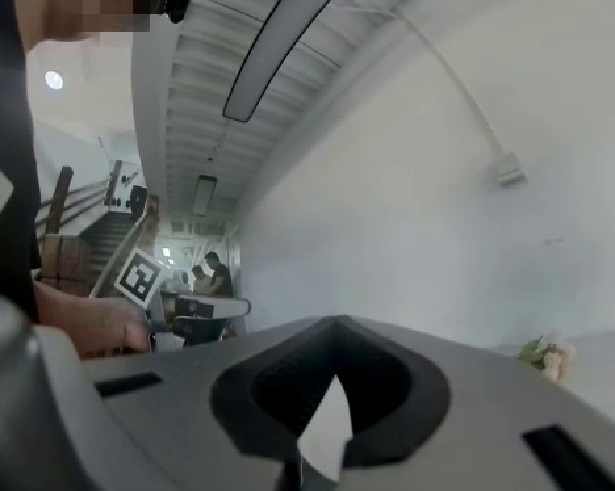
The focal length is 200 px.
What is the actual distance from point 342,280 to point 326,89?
57.21 inches

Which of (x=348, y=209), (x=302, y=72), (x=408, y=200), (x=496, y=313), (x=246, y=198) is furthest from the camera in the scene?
(x=246, y=198)

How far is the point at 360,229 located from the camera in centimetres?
100.3

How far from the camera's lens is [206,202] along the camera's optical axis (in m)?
2.640

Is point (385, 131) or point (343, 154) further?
point (343, 154)

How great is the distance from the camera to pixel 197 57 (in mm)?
971

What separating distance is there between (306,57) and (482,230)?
1589 millimetres

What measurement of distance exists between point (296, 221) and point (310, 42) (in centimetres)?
135.7

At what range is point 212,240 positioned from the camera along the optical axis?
4.689 metres

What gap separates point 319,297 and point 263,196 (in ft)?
4.789

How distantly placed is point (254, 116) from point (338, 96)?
89.4 centimetres

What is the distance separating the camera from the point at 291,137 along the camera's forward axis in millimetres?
1748

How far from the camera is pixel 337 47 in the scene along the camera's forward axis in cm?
100.3

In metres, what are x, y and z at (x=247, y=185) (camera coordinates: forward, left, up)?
(2.989, 0.957, 0.921)

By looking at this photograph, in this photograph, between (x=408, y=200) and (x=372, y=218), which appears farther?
(x=372, y=218)

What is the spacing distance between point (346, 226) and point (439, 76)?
2.962ft

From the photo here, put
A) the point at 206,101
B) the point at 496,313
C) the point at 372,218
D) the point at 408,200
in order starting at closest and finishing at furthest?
the point at 496,313
the point at 408,200
the point at 372,218
the point at 206,101

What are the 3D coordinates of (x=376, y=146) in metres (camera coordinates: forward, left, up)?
(0.900, -0.353, 0.514)

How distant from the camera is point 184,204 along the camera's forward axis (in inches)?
130.21

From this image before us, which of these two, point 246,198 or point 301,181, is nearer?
point 301,181

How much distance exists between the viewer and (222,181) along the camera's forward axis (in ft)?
9.190

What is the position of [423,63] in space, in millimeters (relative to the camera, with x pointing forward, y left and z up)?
(613, -547, 878)

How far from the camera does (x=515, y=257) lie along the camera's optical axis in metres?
0.427
